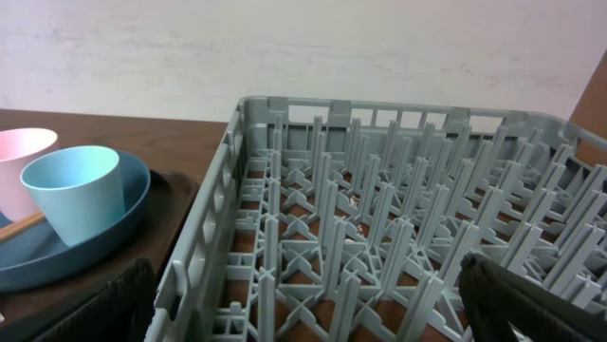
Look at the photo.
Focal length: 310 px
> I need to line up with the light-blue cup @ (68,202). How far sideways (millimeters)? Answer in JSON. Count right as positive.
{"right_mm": -202}
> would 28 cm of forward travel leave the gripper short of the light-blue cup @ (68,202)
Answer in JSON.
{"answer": false}
